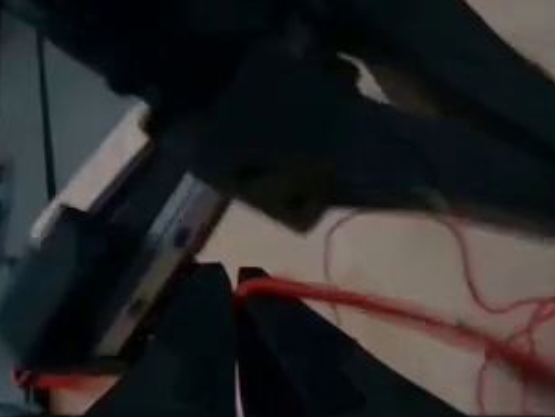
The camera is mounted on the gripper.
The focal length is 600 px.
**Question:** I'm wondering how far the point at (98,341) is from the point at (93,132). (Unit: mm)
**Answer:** 2560 millimeters

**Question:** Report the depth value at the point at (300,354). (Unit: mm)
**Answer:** 74 millimeters

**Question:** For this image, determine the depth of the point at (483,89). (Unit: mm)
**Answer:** 108 millimeters

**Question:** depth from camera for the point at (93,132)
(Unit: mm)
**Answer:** 2551 millimeters

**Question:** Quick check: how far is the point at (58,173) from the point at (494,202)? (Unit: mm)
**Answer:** 2729 millimeters

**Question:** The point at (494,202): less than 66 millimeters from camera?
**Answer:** no

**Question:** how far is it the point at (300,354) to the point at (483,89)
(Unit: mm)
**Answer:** 60 millimeters

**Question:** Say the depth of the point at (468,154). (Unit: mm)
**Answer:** 108 millimeters

